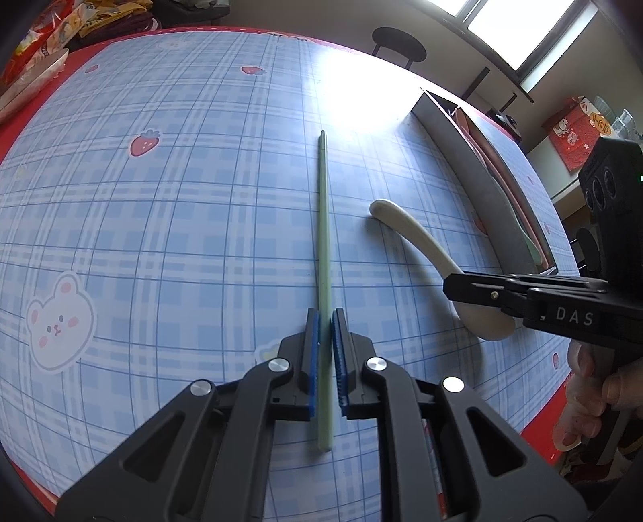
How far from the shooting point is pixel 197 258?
122 millimetres

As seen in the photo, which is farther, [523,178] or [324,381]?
[523,178]

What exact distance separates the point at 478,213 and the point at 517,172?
1.023 feet

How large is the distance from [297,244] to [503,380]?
0.213 meters

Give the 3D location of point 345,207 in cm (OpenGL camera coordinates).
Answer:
(1.6, 3.5, -17.0)

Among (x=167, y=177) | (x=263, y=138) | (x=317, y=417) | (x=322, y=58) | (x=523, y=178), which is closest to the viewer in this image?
(x=317, y=417)

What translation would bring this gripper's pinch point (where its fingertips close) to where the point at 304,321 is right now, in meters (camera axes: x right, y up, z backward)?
(-0.009, 0.001, 0.002)

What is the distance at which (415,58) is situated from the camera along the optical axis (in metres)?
0.744

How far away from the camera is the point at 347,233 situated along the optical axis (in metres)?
0.161

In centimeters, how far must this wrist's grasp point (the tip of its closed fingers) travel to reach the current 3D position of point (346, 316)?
1.6

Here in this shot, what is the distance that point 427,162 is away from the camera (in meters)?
0.237

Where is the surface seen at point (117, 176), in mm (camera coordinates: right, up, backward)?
(-141, 57, -121)

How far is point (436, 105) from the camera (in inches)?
9.49

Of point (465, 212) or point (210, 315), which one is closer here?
point (210, 315)

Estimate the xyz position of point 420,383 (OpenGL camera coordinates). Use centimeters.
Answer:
(3.5, -4.4, -7.5)

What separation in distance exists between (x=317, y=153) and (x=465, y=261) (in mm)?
157

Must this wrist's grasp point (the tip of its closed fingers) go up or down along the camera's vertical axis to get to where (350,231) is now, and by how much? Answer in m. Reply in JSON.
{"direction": "up", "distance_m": 0.053}

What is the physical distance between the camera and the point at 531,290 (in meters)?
0.087

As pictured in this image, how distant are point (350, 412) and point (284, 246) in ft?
0.322

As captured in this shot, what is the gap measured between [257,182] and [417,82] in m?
0.452

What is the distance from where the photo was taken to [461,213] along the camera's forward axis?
0.220m

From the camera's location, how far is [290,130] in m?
0.187

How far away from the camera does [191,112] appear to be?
6.43 inches

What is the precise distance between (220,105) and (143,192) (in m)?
0.109

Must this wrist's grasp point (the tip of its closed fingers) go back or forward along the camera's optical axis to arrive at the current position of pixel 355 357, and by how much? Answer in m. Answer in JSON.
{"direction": "back", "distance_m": 0.045}

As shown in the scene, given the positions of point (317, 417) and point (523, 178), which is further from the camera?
point (523, 178)

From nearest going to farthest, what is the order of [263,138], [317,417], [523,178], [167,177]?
[317,417], [167,177], [263,138], [523,178]
